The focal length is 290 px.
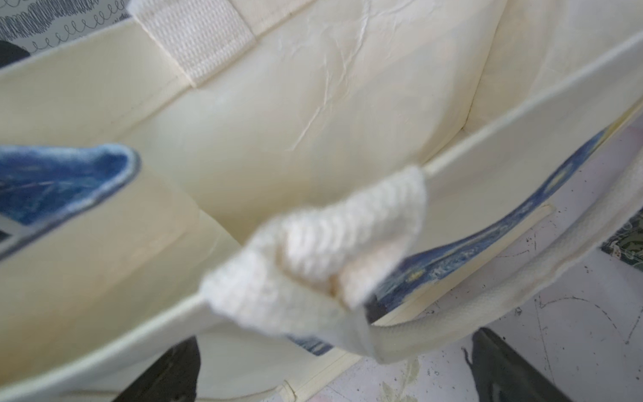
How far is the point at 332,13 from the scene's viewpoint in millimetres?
151

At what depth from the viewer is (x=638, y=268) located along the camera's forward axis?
28.9 cm

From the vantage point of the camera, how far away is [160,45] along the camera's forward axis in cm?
11.0

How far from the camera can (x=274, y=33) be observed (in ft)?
0.446

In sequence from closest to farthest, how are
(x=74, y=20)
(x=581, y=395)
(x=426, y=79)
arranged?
(x=426, y=79) < (x=581, y=395) < (x=74, y=20)

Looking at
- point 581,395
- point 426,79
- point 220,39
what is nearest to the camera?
point 220,39

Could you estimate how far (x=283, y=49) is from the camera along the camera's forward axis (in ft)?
0.470

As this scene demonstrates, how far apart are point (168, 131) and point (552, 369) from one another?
36.3cm

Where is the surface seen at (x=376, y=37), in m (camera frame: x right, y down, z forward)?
(0.036, -0.099, 0.179)

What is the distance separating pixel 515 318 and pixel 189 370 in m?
0.316

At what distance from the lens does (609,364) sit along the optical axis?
26.3 centimetres

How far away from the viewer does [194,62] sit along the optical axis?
0.120 meters

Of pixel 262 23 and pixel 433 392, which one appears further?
pixel 433 392

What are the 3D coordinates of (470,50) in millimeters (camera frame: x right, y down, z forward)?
(123, -116, 226)

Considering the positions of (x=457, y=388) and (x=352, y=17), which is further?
(x=457, y=388)

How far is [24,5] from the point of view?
1.255 ft

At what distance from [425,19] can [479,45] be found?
74 millimetres

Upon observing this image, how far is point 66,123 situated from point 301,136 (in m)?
0.121

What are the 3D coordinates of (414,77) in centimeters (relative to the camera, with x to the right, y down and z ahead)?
(7.3, -9.1, 21.9)

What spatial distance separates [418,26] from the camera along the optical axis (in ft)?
0.618

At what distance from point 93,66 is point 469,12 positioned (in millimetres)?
227

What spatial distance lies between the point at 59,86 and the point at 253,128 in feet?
0.262

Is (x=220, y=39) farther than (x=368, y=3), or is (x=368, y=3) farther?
(x=368, y=3)
